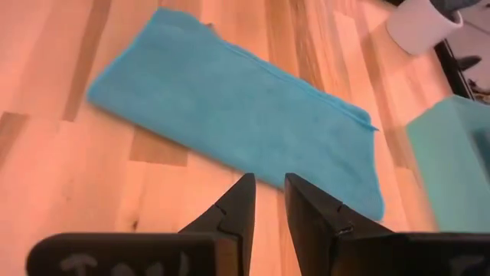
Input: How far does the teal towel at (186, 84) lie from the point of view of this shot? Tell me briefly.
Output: From where the picture was taken, the teal towel at (186, 84) is about 9.6 in away.
